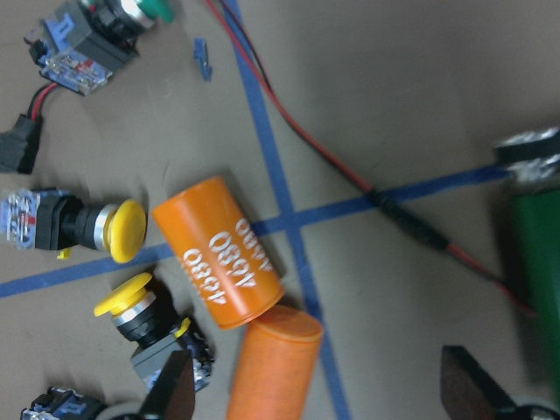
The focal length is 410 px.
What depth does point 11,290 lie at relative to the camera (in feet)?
0.898

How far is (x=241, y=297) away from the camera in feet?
0.751

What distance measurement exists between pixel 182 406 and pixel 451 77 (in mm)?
234

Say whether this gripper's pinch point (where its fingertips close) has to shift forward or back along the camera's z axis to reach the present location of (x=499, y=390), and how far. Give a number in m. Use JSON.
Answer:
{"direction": "back", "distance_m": 0.048}

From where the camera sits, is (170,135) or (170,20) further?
(170,135)

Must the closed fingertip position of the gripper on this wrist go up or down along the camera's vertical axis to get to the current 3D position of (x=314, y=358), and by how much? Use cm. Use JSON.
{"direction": "down", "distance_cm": 3.0}

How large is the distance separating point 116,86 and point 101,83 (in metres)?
0.012

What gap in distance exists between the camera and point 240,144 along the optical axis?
26.0 centimetres

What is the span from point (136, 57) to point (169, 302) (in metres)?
0.160

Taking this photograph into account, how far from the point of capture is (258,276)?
9.17 inches

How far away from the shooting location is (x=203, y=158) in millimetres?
262

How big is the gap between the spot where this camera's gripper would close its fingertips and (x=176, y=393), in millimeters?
59

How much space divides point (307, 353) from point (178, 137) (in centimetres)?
15.6

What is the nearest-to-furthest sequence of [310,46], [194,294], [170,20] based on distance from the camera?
[170,20], [310,46], [194,294]

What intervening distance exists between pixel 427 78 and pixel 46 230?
248mm

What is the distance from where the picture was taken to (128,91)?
0.259 meters

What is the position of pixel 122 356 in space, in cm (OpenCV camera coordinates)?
(-11.0, 9.9, 27.7)

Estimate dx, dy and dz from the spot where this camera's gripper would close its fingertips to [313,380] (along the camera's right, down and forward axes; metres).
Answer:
(0.009, 0.057, 0.116)

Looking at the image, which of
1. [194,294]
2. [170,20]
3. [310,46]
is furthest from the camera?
[194,294]

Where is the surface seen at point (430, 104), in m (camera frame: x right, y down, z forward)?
(0.093, -0.067, 0.253)

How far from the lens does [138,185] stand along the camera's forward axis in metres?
0.265

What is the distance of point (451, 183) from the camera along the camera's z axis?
0.838ft

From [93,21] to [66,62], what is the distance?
0.027m

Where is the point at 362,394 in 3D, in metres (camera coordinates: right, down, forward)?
(0.054, 0.124, 0.275)

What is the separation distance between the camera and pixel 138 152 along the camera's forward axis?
26.3 cm

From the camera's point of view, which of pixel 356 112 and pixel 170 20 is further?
pixel 356 112

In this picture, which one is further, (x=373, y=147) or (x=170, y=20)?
(x=373, y=147)
